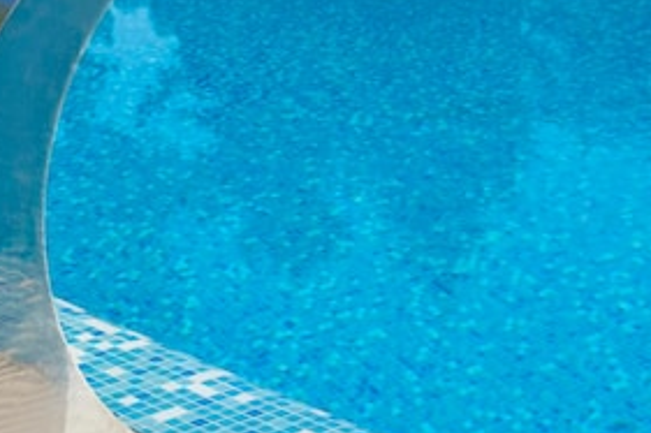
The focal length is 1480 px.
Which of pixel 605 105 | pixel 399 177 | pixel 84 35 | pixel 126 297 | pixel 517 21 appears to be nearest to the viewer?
pixel 84 35

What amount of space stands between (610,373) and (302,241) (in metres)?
1.48

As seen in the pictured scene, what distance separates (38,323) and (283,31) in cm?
665

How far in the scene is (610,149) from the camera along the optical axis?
6668 millimetres

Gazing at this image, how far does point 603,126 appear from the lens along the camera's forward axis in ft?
23.2

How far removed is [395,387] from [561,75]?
415cm

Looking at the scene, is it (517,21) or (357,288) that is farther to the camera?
(517,21)

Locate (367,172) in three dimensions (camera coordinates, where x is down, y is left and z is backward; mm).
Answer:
(-187, -175, -6298)

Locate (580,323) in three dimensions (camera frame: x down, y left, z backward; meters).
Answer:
(0.34, -0.80, -4.73)

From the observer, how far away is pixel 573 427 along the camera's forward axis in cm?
404

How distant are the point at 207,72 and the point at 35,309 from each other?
5.51m

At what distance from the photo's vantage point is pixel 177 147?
668 centimetres

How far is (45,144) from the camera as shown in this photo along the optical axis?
8.59 feet

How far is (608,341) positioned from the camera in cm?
460

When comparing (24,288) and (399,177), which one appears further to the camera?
(399,177)

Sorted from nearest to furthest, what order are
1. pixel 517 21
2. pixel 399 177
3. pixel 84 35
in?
pixel 84 35 < pixel 399 177 < pixel 517 21

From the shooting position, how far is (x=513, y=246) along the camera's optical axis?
543 centimetres

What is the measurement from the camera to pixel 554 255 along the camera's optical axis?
5319mm

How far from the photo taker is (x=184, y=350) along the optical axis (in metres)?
4.51

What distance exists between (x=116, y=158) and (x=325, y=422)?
9.88 feet

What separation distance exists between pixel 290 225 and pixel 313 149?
1.04 m

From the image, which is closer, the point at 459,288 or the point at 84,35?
the point at 84,35

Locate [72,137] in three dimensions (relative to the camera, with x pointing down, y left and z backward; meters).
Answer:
(-0.36, 1.17, -6.81)
